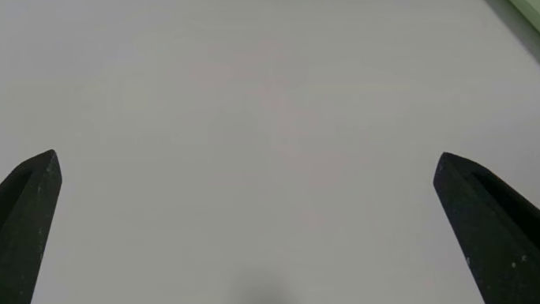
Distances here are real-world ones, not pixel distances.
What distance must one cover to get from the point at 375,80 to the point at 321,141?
6.3 cm

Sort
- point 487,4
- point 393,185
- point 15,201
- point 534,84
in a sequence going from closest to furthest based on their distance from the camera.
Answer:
point 15,201, point 393,185, point 534,84, point 487,4

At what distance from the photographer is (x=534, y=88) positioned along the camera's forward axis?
29.7 cm

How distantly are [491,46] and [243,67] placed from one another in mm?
150

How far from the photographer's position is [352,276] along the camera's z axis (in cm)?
20.7

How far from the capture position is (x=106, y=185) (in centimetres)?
24.5

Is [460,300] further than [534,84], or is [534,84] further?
[534,84]

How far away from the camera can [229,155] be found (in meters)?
0.26

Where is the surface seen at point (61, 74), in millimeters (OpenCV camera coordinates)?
(-134, -50, 317)

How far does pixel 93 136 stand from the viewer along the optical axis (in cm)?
27.2

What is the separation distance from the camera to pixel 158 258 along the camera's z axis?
0.21 m

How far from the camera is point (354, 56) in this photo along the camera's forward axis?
324 millimetres

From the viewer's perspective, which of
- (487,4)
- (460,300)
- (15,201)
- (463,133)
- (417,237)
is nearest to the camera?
(15,201)

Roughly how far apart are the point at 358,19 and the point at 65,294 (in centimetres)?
25.9

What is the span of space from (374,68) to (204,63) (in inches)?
4.07

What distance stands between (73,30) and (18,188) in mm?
291

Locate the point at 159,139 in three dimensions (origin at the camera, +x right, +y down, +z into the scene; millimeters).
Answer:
(-60, -7, 269)

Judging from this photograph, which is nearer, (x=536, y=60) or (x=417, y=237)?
(x=417, y=237)

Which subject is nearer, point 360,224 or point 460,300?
point 460,300

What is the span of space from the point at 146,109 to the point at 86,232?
9.1 cm

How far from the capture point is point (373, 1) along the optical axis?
0.37 meters

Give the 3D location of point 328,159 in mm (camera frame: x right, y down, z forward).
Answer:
(28, 4, 257)

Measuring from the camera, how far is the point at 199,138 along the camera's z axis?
0.27m
